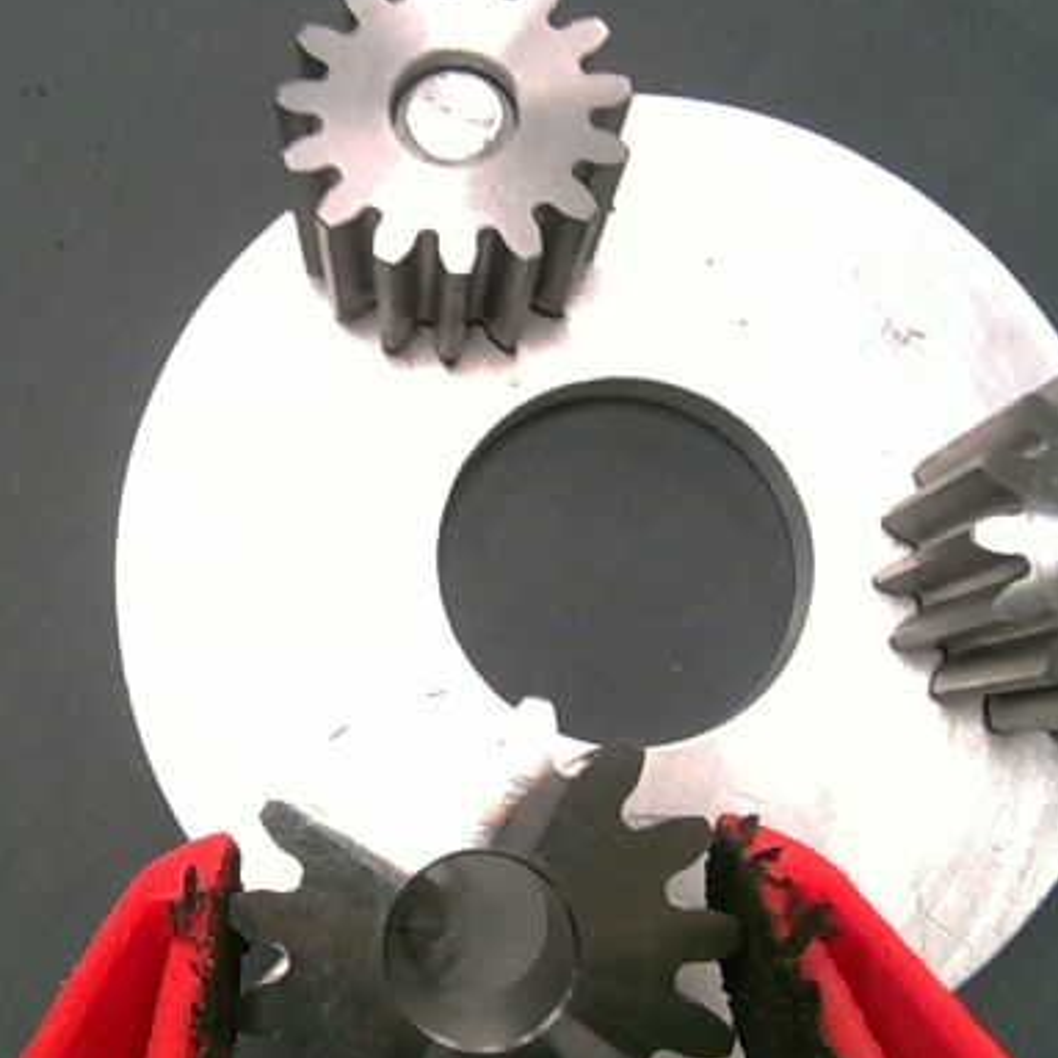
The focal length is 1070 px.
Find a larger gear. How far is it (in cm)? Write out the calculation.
Pixel: (457, 150)
Endpoints: (298, 184), (624, 121)
Apparent span = √((624 − 298)² + (184 − 121)²) = 332 px
Real span ≈ 4.1 cm
Depth = focal length × real span / apparent span = 1070 × 4.1 / 332 = 13.2 cm
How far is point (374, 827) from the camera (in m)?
0.087
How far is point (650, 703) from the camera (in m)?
0.147
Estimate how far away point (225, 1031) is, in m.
0.081
